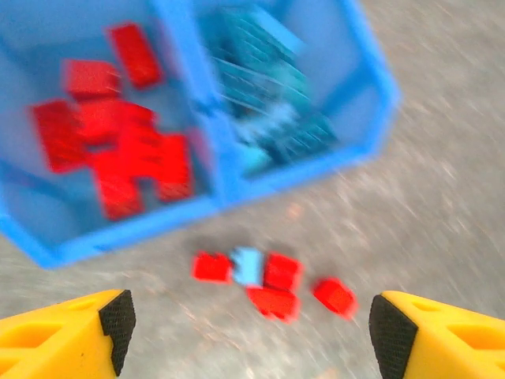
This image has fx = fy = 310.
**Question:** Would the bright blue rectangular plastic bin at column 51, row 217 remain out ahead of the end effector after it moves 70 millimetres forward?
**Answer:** yes

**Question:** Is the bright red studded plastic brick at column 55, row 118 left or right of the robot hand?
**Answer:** left

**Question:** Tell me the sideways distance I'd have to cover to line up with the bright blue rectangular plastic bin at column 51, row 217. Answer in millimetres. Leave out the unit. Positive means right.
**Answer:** -162

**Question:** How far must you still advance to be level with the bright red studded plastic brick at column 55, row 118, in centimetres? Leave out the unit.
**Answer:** 20.9

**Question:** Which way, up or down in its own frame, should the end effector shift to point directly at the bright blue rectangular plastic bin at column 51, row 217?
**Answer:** down

